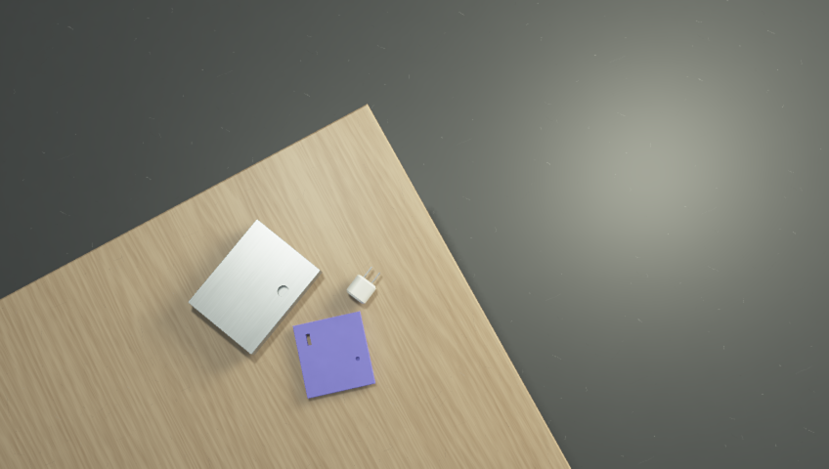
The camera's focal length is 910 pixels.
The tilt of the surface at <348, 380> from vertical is 90 deg.
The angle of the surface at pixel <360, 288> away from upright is 89 deg.
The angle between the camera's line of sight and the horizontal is 82 deg.
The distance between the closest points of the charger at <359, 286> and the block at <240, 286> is 4.0 cm.
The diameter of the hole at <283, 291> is 1.5 cm.
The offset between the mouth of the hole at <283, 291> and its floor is 0.8 cm.
